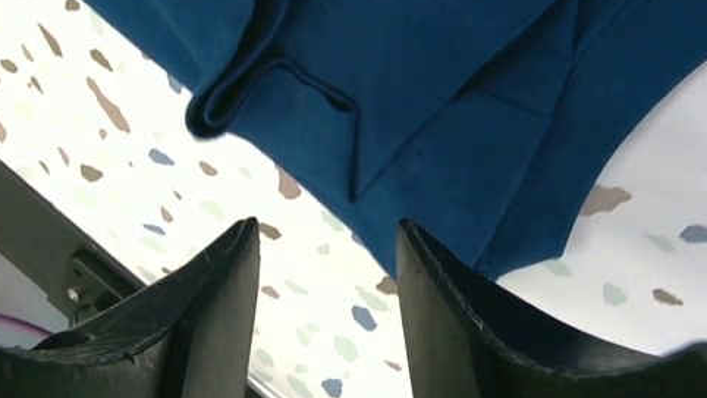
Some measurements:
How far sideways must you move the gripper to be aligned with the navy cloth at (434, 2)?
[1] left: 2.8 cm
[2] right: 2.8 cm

2

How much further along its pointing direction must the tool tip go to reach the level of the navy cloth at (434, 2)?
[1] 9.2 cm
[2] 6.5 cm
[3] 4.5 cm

3

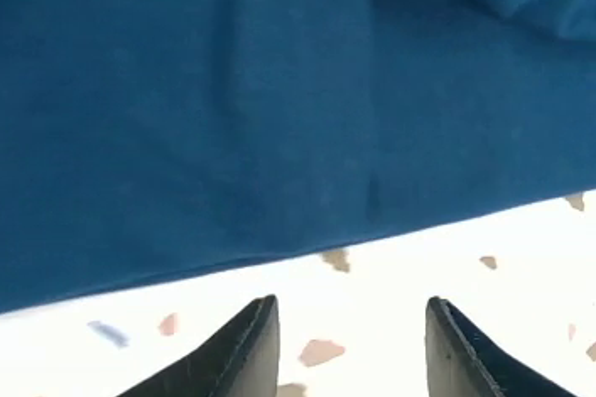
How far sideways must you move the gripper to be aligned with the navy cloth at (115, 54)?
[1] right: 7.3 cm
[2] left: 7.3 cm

2

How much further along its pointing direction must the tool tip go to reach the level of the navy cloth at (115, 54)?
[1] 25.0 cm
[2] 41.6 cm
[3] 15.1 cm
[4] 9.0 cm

4

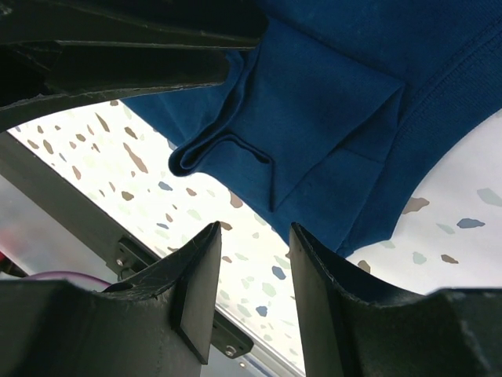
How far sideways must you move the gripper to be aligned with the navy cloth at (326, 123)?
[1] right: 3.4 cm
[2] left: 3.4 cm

1

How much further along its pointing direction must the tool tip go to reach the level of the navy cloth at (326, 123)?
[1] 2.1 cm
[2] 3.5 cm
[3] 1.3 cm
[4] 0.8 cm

2

